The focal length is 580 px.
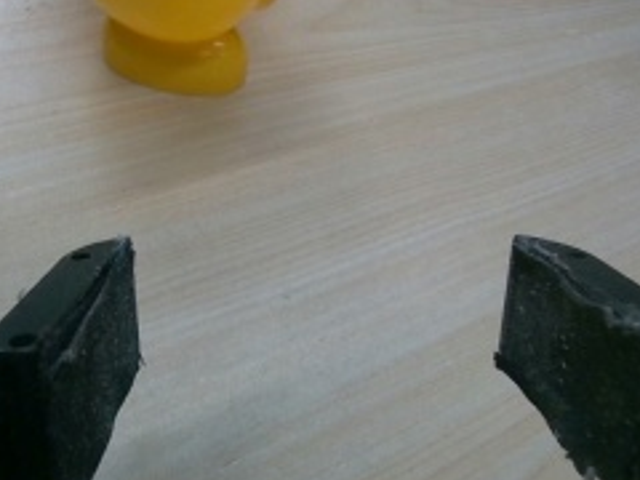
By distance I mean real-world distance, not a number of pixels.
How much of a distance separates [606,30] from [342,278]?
0.22 metres

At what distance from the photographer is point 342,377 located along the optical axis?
148mm

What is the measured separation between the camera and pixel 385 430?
0.470ft

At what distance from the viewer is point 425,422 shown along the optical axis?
0.483ft

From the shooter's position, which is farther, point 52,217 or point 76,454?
point 52,217

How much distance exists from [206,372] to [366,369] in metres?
0.04

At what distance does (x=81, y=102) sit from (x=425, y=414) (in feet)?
0.46

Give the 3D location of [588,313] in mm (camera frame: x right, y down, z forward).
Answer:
(36, 10, 82)

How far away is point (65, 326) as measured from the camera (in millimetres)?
69

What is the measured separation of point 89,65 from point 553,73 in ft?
0.63

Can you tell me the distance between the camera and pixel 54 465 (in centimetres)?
6.5

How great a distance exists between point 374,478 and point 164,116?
0.13 meters

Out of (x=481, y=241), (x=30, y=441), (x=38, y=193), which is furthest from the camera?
(x=481, y=241)

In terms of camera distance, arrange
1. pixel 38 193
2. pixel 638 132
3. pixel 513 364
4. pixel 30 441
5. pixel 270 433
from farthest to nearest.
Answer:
pixel 638 132
pixel 38 193
pixel 270 433
pixel 513 364
pixel 30 441

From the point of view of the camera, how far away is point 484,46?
0.839ft

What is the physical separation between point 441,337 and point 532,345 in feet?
0.22

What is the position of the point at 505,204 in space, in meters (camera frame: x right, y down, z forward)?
(0.062, -0.012, 0.201)

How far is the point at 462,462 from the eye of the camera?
144 mm

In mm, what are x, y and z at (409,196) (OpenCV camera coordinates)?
(29, -14, 192)

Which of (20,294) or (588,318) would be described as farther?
(20,294)

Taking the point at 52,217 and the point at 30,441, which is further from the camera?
the point at 52,217

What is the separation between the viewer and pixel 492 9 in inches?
10.93

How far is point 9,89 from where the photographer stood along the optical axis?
0.18 m
